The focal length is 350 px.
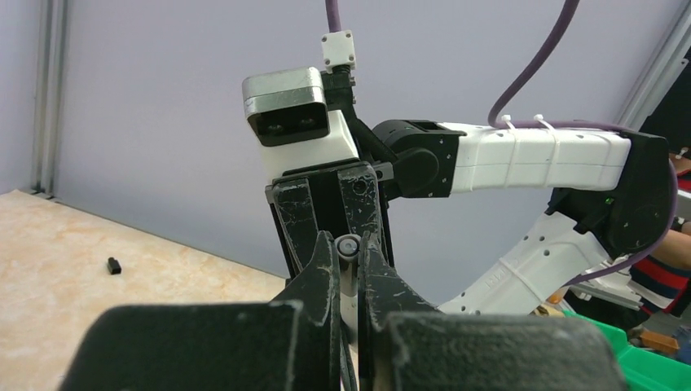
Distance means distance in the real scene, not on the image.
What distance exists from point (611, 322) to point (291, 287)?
1.564 m

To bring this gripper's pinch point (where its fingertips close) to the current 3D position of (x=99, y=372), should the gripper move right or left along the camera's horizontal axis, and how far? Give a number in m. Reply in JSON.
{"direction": "left", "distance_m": 0.022}

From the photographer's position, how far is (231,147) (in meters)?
0.692

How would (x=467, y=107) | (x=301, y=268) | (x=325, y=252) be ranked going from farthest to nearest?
(x=467, y=107)
(x=301, y=268)
(x=325, y=252)

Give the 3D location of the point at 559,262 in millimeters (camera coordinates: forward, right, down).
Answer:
(374, 223, 72)

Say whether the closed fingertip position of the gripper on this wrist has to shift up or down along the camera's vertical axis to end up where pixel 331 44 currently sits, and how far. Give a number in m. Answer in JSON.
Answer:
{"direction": "up", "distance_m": 0.103}

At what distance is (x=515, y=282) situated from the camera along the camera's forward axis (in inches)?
15.29

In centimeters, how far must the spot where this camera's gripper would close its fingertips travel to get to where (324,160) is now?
8.1

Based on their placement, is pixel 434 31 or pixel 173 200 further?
pixel 173 200

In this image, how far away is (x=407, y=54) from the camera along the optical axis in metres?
0.623

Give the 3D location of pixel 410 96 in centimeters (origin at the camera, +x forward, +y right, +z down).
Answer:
(64.4, 10.8, -18.1)

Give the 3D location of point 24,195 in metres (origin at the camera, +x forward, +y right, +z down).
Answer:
(0.646, -0.606, -0.001)

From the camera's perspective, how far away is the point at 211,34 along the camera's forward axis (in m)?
0.631

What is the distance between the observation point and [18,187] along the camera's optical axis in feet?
2.225

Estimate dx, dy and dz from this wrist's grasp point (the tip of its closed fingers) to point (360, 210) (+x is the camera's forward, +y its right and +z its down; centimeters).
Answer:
(5.3, 0.5, -1.1)

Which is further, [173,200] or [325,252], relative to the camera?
[173,200]

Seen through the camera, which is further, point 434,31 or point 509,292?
point 434,31

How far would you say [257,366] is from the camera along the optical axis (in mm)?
30

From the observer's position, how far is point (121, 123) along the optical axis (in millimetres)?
689

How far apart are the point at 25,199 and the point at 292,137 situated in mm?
706

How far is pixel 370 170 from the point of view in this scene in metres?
0.203

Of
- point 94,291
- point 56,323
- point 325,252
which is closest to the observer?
point 325,252

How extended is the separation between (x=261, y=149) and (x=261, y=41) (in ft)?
1.642

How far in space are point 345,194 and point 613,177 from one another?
0.291 meters

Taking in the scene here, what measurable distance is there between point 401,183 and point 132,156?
0.648 metres

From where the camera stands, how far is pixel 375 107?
65.4 centimetres

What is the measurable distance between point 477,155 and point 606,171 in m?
0.138
